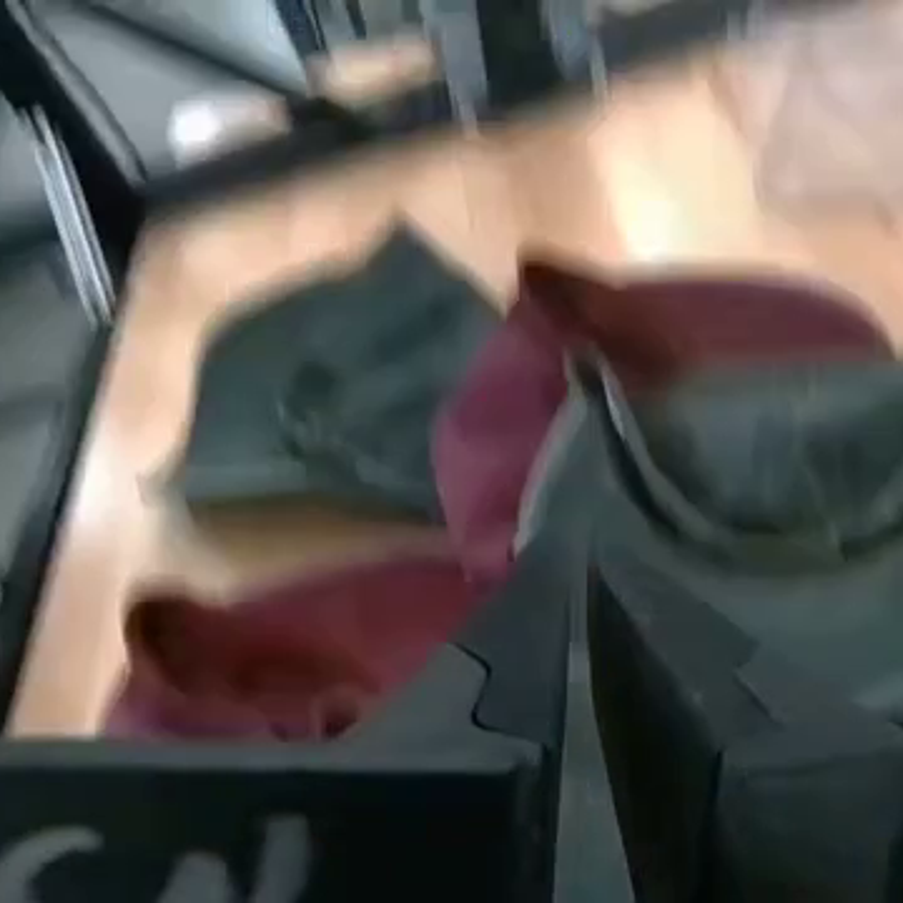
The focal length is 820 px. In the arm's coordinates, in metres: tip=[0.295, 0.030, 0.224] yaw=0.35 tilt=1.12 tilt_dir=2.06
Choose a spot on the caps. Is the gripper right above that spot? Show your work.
Caps: at (808, 477)
Going straight down, the gripper lands: below the picture
Offset right in the picture ~ 0.062 m
Offset up in the picture ~ 0.140 m
Picture right, in the arm's axes = (cos(yaw), sin(yaw)) = (cos(0.35), sin(0.35)) = (0.939, 0.343)
Picture up, in the arm's axes = (-sin(yaw), cos(yaw)) = (-0.343, 0.939)
Move = offset right * picture right + offset up * picture up = 0.062 * (0.939, 0.343) + 0.140 * (-0.343, 0.939) = (0.010, 0.153) m
Goal = tip + move = (0.295, 0.030) + (0.010, 0.153) = (0.305, 0.183) m
Distance to move = sqrt(0.010**2 + 0.153**2) = 0.153 m
Lined up (within 0.02 m)? 0.153 >= 0.02, so no
